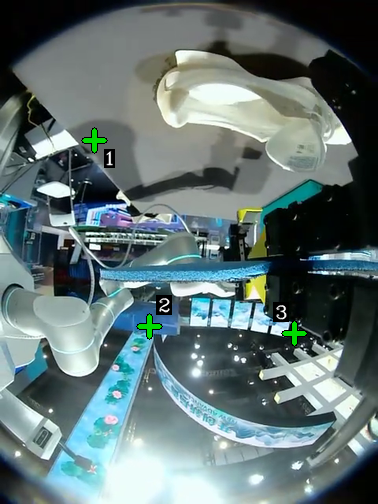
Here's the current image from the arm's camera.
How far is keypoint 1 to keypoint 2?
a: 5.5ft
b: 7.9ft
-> b
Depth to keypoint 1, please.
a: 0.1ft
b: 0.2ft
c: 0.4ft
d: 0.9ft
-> d
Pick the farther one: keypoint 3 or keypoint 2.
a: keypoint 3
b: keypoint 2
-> a
